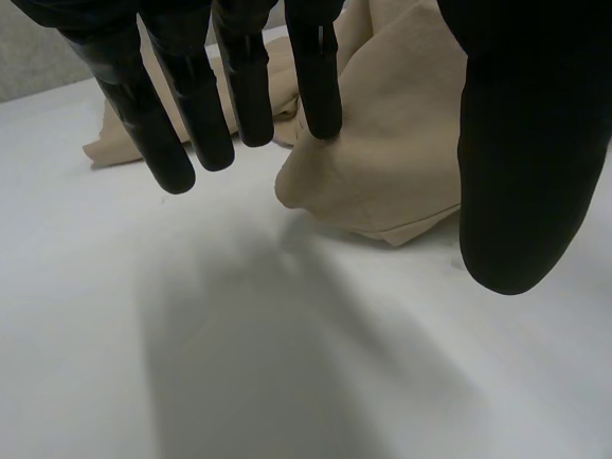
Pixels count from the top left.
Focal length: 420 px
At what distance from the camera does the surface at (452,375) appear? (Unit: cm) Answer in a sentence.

It's about 21.3 cm away.

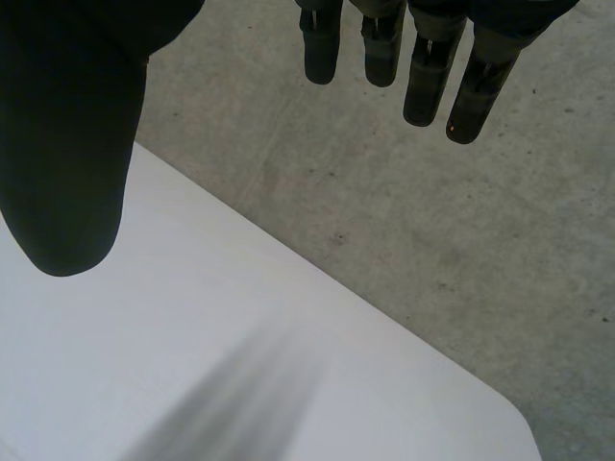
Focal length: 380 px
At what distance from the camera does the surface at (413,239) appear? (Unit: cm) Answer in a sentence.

It's about 67.7 cm away.

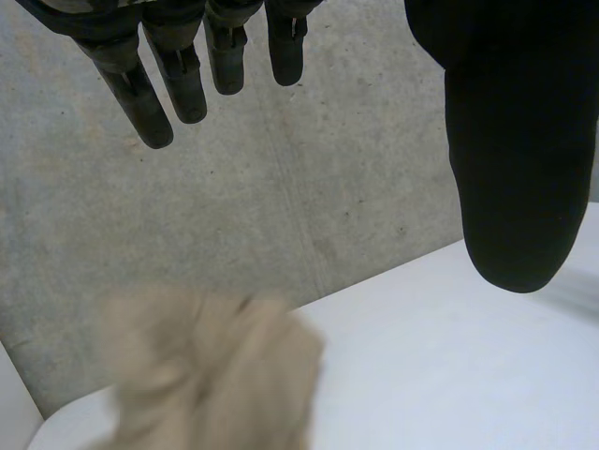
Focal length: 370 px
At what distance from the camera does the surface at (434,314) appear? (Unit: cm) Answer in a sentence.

It's about 58.4 cm away.

